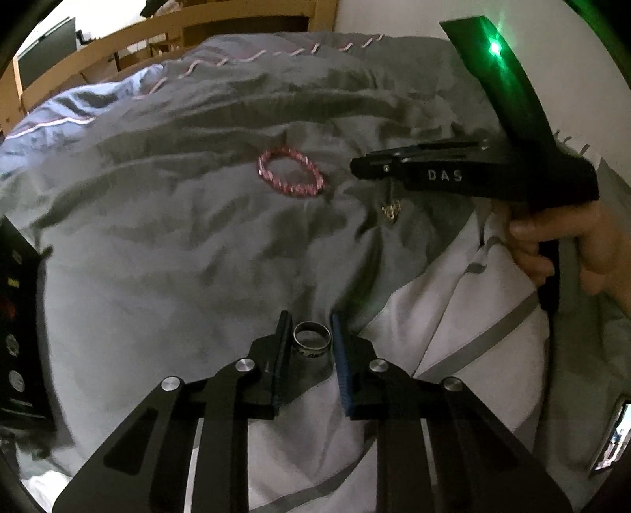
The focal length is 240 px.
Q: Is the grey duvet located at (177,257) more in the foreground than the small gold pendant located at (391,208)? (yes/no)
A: Yes.
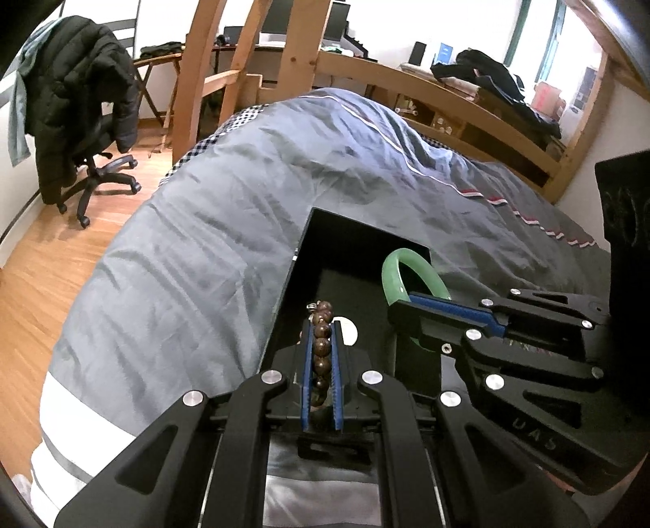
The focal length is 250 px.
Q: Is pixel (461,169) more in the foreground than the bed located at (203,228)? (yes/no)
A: No.
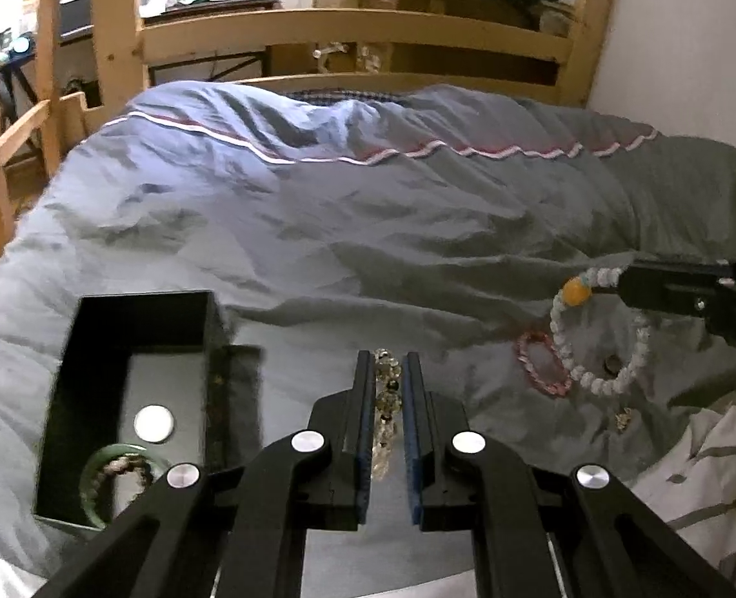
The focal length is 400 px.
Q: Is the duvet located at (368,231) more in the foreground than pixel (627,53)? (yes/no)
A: Yes.
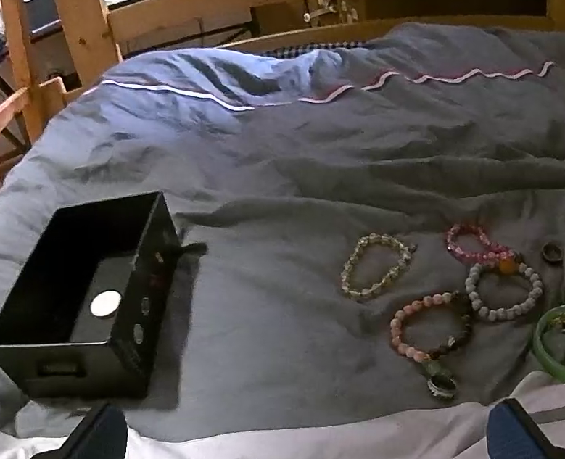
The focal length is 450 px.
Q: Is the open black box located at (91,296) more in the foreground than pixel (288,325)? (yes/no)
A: No.
